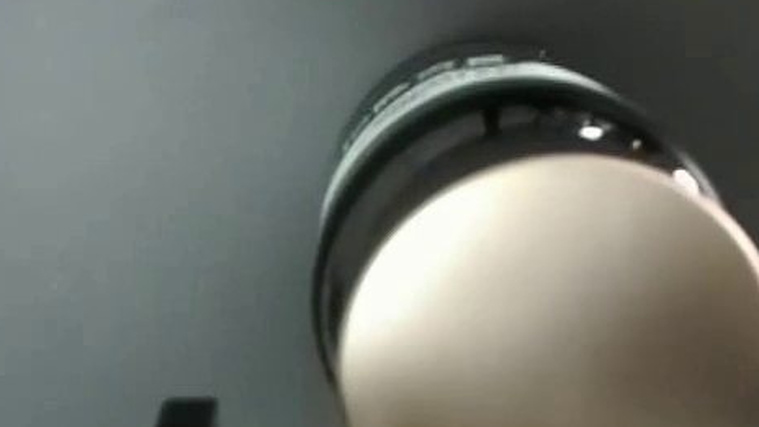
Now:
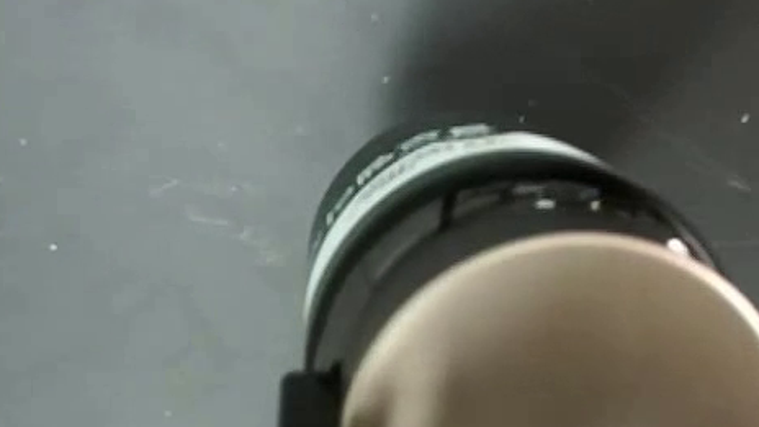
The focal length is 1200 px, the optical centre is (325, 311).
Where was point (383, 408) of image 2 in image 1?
moved
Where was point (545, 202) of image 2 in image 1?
moved
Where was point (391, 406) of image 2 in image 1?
moved
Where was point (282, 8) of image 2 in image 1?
out of view
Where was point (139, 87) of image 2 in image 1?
out of view
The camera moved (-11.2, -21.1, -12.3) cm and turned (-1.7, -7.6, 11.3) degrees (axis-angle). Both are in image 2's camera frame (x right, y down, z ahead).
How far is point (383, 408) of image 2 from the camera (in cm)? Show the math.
In image 1: it moved, so can't triangulate
Estimated depth ≈ 15.2 cm
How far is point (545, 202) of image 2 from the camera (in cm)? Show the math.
In image 1: it moved, so can't triangulate
Estimated depth ≈ 16.5 cm
